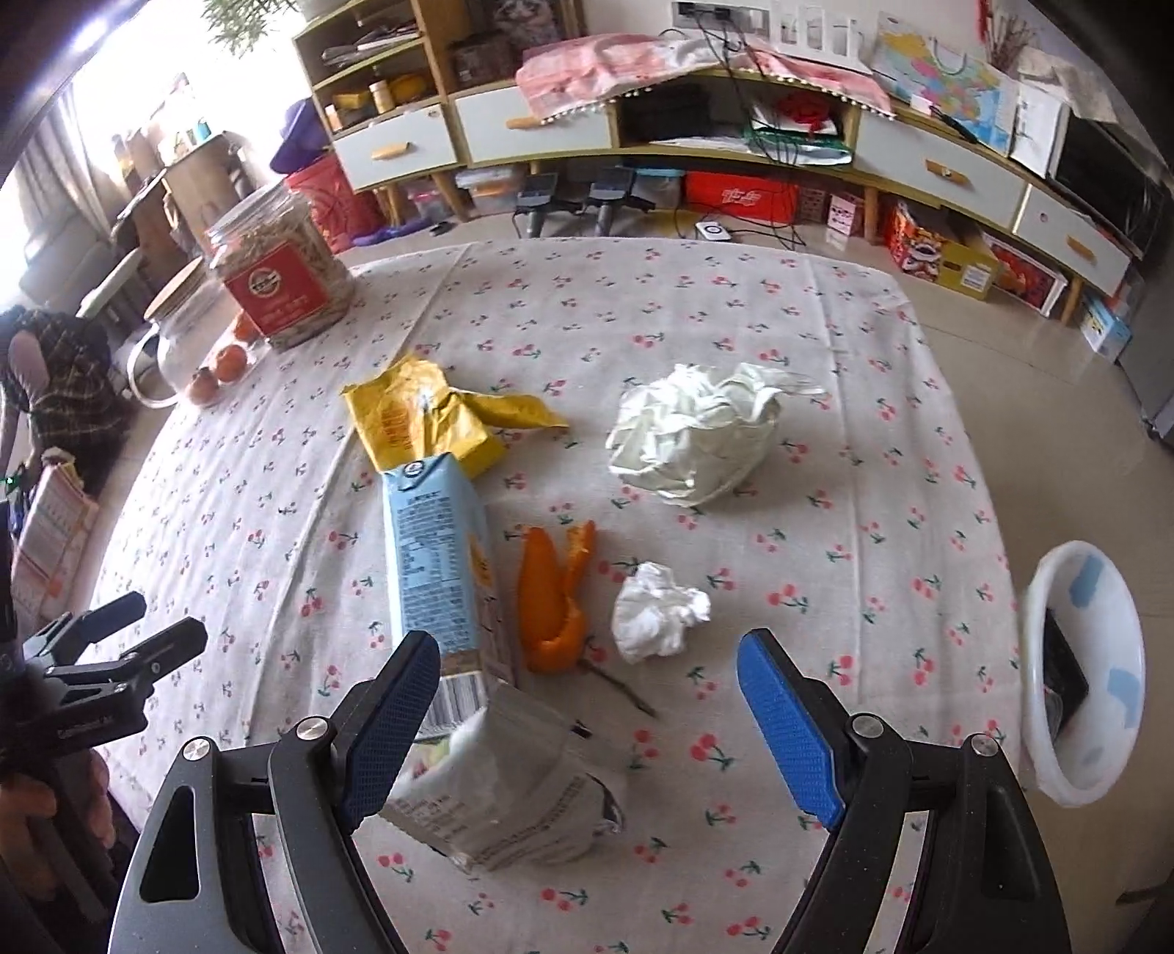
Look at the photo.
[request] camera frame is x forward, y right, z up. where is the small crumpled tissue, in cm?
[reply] (17.7, 2.7, -3.8)
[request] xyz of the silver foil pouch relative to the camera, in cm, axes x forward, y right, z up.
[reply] (12.4, -2.7, -8.9)
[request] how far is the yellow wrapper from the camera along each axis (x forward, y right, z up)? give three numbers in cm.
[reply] (24.5, -9.9, 5.5)
